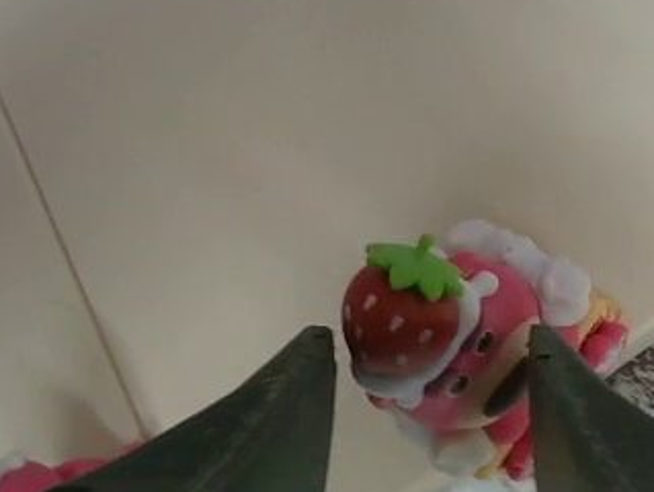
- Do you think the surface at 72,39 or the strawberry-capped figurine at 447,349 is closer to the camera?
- the strawberry-capped figurine at 447,349
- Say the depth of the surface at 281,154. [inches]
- 9.5 inches
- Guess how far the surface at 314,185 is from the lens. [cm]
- 23.3 centimetres
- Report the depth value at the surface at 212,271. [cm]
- 24.6 centimetres
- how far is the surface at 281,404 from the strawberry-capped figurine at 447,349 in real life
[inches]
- 1.7 inches
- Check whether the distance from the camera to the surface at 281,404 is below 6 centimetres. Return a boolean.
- false
